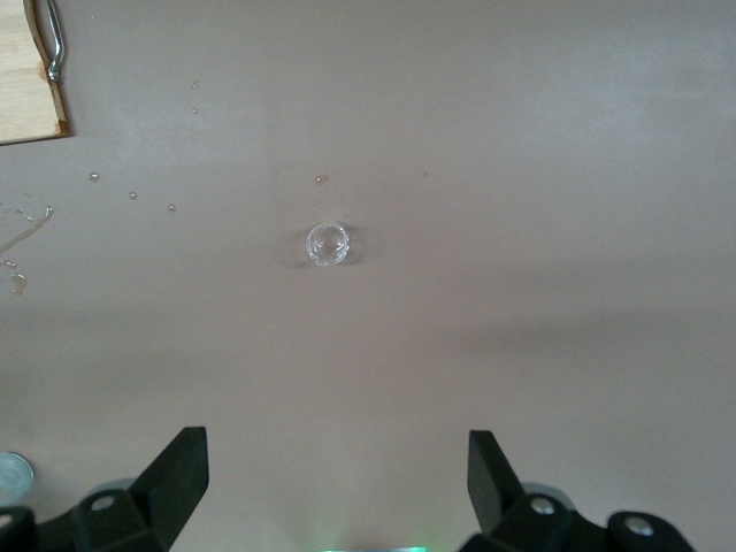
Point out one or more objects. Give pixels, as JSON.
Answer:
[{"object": "small clear glass", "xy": [328, 244]}]

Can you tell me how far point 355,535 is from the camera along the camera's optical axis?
26.33 inches

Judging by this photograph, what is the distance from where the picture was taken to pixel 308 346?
0.60 metres

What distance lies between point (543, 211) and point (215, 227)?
0.42 metres

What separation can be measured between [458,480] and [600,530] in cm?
60.0

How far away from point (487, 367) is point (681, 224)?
311 millimetres

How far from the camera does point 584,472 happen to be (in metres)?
0.65

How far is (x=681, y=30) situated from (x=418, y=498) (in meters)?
0.70

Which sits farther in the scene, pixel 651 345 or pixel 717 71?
pixel 651 345

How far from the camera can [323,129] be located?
540mm

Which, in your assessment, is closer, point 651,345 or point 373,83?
point 373,83

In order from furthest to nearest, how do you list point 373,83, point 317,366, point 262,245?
point 317,366 > point 262,245 > point 373,83

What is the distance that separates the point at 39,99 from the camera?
1.696 ft

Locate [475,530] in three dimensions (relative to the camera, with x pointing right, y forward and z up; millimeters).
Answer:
(158, 668, -382)

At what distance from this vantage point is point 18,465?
62.8cm

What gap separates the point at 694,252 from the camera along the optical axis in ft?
1.90

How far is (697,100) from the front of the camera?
537 mm

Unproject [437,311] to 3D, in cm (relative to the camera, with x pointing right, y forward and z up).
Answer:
(8.8, 59.2, -4.4)
